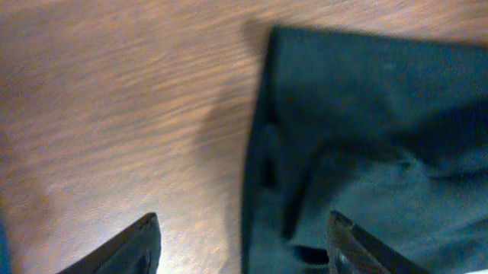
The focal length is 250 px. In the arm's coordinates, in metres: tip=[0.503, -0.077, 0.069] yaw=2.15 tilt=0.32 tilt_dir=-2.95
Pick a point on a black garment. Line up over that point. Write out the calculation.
Black garment: pixel (368, 148)
Where the gripper would land: (229, 169)
Offset right in the picture ≈ 0.098 m
Offset up in the picture ≈ 0.014 m
Picture right, in the arm's axes = (cos(yaw), sin(yaw)) = (cos(2.15), sin(2.15)) = (-0.547, 0.837)
Picture up, in the arm's axes = (-sin(yaw), cos(yaw)) = (-0.837, -0.547)
Move = offset right * picture right + offset up * picture up = 0.098 * (-0.547, 0.837) + 0.014 * (-0.837, -0.547) = (-0.065, 0.074) m
New position = tip + move = (0.503, -0.077) + (-0.065, 0.074) = (0.438, -0.003) m
Length of the move = sqrt((-0.065)^2 + 0.074^2) = 0.098 m
Lined up before the move (within 0.02 m)? 0.098 >= 0.02, so no
